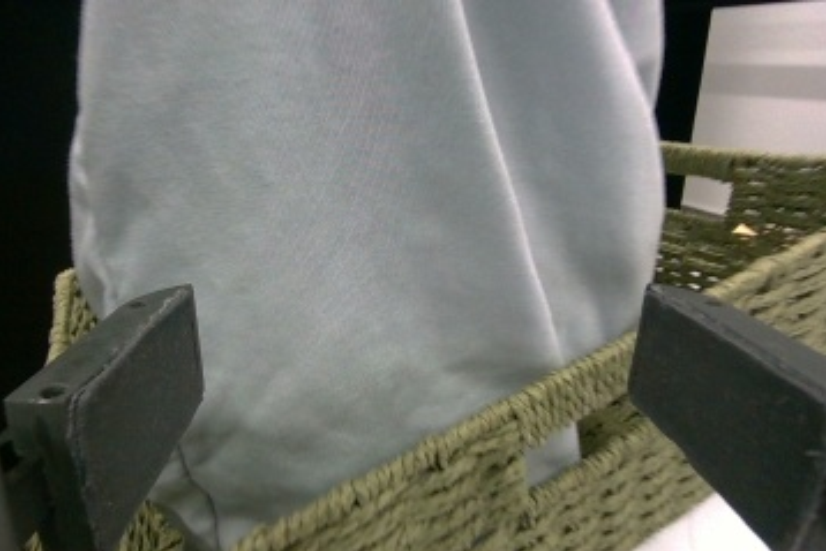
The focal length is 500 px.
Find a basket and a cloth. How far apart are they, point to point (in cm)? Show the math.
Basket: pixel (446, 501), depth ≈ 14.6 cm
Cloth: pixel (361, 162), depth ≈ 14.0 cm
Gap in the image plane ≈ 10.1 cm
Depth gap = 14.6 − 14.0 = 0.6 cm
Straight-line distance = √(gap in the image plane² + depth gap²) = √(10.1² + 0.6²) = 10.1 cm
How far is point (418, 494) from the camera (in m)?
0.140
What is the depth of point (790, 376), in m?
0.065
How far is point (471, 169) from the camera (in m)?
0.141
